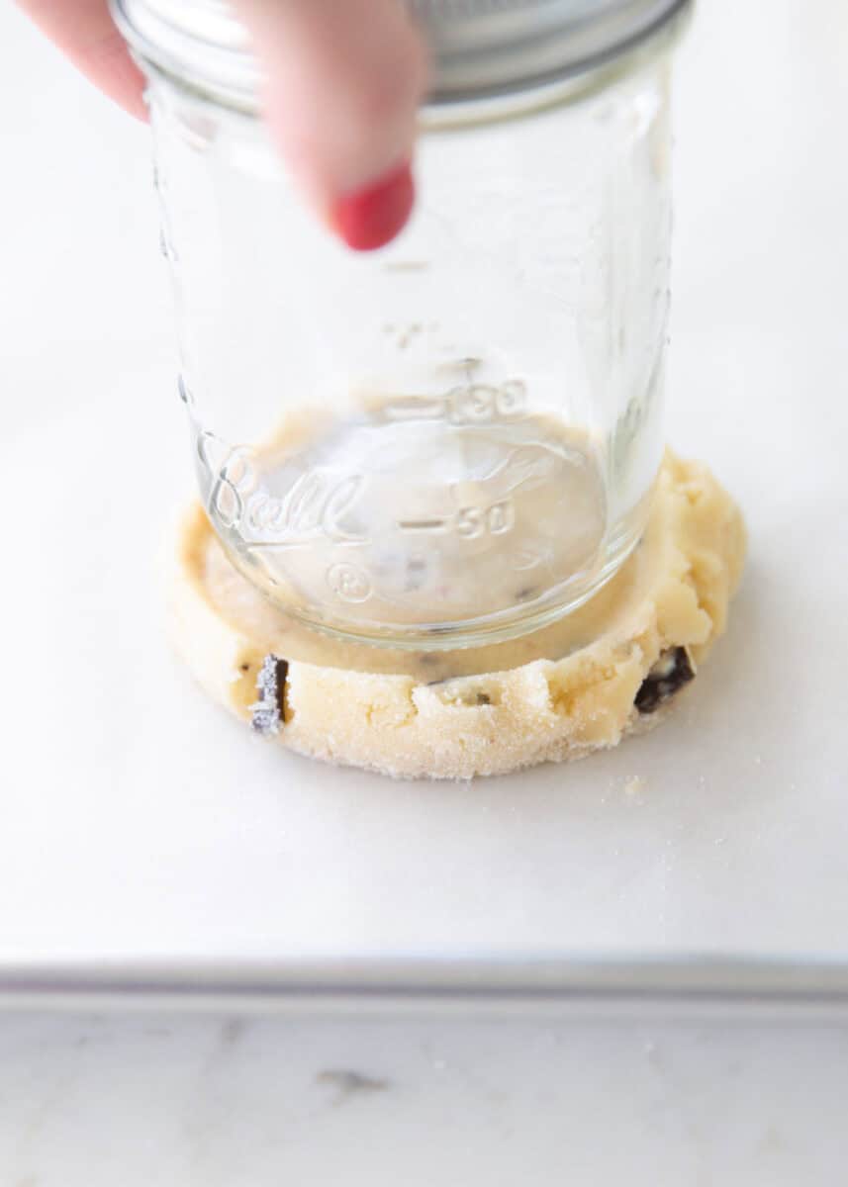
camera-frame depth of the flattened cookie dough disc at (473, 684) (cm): 30
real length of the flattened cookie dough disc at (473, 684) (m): 0.07
